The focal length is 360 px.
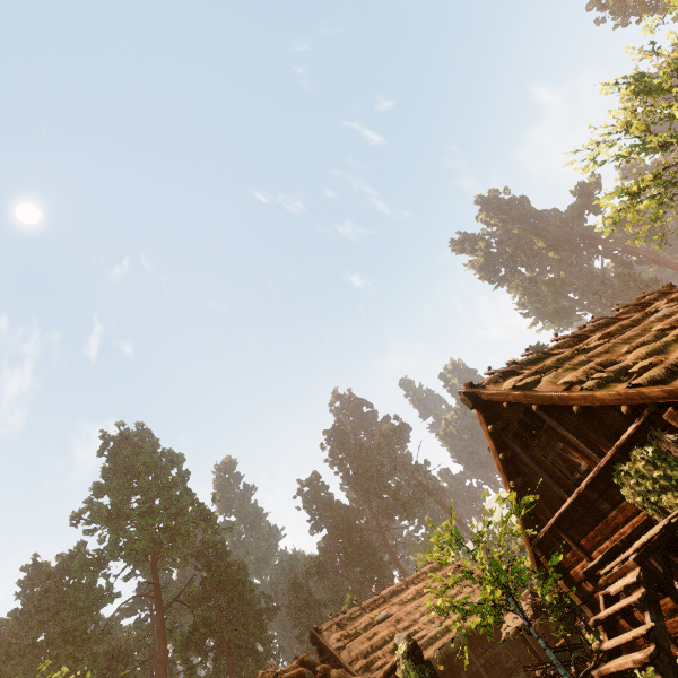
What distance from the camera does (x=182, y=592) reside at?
4829cm

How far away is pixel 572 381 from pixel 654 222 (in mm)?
18238

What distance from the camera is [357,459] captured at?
227 ft

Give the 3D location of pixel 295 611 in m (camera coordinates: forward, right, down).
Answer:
(55.19, -6.77, 41.97)

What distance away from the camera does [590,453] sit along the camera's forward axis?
31.8 ft

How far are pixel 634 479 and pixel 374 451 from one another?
214 feet

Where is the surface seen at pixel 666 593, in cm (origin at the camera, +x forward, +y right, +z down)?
(600, 535, 418)

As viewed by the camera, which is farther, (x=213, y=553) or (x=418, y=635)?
(x=213, y=553)

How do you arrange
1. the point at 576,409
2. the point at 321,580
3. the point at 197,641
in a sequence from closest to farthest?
1. the point at 576,409
2. the point at 197,641
3. the point at 321,580

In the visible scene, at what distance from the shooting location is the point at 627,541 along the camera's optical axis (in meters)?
7.85

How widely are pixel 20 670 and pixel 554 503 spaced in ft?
204

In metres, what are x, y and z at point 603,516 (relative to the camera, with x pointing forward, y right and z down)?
(9.75, 7.04, 4.74)

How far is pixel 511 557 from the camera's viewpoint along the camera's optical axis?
49.1m

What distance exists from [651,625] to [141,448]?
6787 cm

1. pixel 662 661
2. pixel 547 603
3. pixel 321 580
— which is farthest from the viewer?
pixel 321 580

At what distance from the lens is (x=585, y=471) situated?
10235mm

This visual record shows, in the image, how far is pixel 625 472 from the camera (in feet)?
28.6

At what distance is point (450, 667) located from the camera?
19.1 m

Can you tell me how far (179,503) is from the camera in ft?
169

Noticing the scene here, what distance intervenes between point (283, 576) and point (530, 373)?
83.3 meters

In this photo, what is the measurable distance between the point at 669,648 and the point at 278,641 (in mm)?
89457

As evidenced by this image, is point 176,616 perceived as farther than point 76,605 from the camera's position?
Yes

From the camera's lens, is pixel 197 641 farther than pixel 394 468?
No
